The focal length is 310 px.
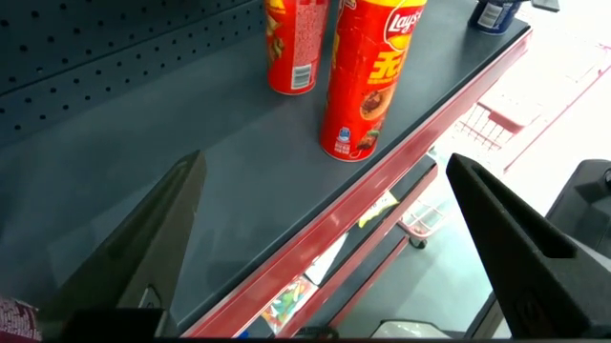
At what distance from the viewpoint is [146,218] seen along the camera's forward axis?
0.291 feet

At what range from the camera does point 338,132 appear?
13.00 inches

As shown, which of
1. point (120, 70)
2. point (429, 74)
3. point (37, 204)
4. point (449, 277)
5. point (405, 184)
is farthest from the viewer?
point (449, 277)

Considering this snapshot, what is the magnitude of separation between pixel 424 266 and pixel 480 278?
0.818ft

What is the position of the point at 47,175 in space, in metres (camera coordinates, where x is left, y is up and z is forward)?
(0.270, 0.001, 0.323)

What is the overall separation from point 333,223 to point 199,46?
12.52 inches

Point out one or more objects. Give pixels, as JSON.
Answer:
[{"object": "wire cart", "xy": [501, 100]}]

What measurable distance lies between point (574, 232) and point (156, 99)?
0.613 metres

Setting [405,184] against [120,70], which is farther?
[405,184]

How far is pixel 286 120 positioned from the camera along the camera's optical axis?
0.389 meters

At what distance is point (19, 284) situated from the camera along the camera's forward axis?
0.257 m

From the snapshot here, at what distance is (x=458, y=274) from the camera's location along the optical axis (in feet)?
4.312

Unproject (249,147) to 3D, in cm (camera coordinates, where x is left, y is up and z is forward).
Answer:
(6.4, 3.4, 35.9)

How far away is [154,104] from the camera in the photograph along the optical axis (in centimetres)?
39.5

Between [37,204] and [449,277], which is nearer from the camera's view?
[37,204]

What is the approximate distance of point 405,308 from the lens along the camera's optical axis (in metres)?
1.207

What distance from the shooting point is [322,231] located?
0.316 m

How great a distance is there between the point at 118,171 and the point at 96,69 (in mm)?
135
